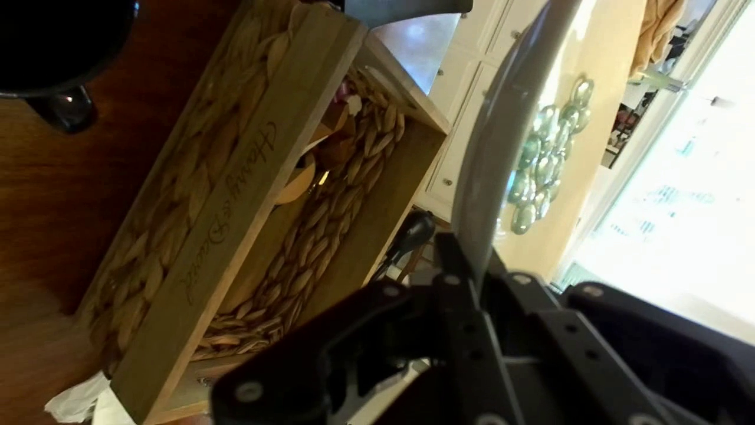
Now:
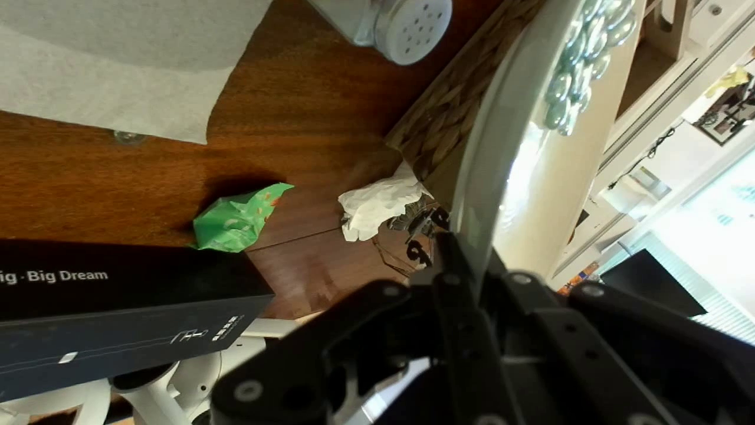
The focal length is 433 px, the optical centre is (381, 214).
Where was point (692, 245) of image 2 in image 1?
[617, 267]
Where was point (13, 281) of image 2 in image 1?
out of view
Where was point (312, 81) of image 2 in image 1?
out of view
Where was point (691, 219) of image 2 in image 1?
[607, 241]
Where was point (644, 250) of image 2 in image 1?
[571, 286]
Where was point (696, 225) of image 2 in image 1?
[614, 246]
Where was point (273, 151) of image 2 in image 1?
out of view
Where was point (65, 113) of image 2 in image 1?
out of view
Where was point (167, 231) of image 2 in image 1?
out of view
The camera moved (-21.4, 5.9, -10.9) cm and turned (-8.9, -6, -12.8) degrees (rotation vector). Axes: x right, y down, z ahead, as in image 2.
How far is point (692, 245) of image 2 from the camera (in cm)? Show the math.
Match in image 1: (617, 267)
Lens distortion: small
Without the rotation = (617, 267) rotated by (8.9, 6, 12.8) degrees = (663, 260)
Parallax in x = 663 - 692 = -29 px
Pixels from centre = 663 - 381 = 282 px
Depth = (focal length * move right - pixels from centre * move ahead) / parallax = (433 * (-21.4) - 282 * (-10.9)) / (-29) = (-9266.2 - (-3073.8)) / (-29) = -6192.4 / (-29) = 213.5 cm
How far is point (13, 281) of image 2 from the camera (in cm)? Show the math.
Match in image 1: out of view, so can't triangulate
Depth ≈ 25.6 cm
